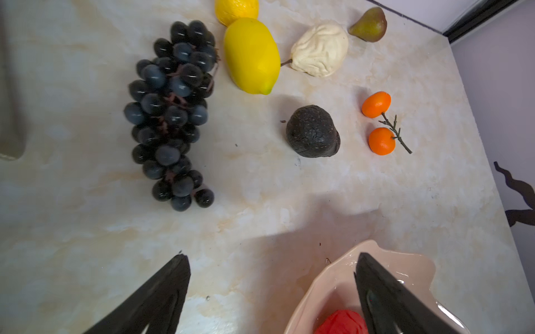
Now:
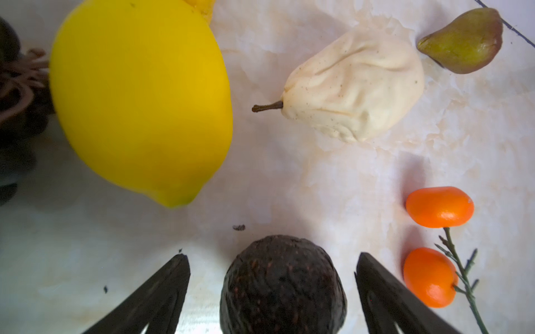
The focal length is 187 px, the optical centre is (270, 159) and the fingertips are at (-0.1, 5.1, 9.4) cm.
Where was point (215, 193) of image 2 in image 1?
[268, 105]
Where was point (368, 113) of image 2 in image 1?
[328, 52]
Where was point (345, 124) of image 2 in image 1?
[320, 60]
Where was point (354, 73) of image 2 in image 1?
[319, 38]
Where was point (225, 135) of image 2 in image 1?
[278, 64]
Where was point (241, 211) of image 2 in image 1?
[282, 114]
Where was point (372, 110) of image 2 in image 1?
[329, 51]
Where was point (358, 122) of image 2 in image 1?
[325, 57]
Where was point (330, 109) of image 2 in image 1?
[312, 55]
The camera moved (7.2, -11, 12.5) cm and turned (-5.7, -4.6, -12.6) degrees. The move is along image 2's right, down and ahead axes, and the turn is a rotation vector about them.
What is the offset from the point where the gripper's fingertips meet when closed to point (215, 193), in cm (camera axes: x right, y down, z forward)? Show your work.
Same point in image 1: (268, 105)
Lens distortion: small, but non-square pixels can throw off triangulation
Estimated depth ≈ 12.2 cm
Right of the camera = (x - centre x) · depth / focal length = (215 - 270) · 12.2 / 187 = -3.6 cm
Down from the camera = (y - centre y) · depth / focal length = (193 - 159) · 12.2 / 187 = 2.2 cm
From the fingertips = (right, down, depth) - fingertips = (-3.6, 2.2, 12.2) - (-0.1, 5.1, 9.4) = (-3.5, -2.9, 2.8) cm
Between the fingers? no
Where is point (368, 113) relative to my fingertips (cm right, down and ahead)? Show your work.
Same point in image 1: (328, 52)
Lens distortion: small, but non-square pixels can throw off triangulation
Estimated depth ≈ 10.1 cm
Right of the camera ≈ 5.3 cm
Down from the camera ≈ -2.3 cm
From the fingertips = (right, down, depth) - fingertips = (5.3, -2.3, 10.1) - (-0.1, 5.1, 9.4) = (5.4, -7.4, 0.7) cm
Between the fingers? no
